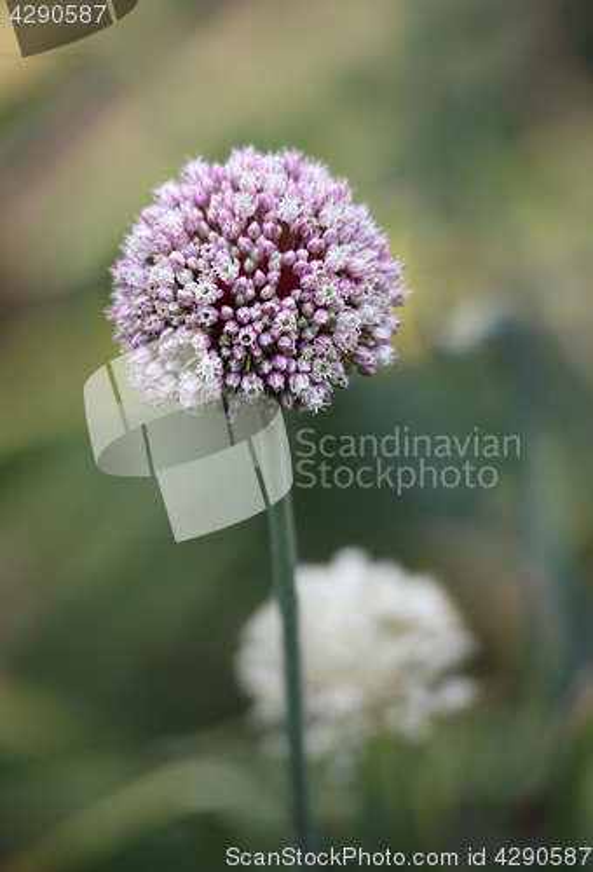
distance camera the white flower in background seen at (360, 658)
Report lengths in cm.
27.5 cm
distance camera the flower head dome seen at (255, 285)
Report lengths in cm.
18.4 cm
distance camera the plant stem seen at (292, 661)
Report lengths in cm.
21.4 cm
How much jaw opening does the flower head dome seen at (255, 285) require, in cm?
7.3 cm
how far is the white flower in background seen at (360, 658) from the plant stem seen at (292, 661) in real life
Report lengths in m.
0.068 m
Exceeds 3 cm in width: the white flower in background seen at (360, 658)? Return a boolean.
True
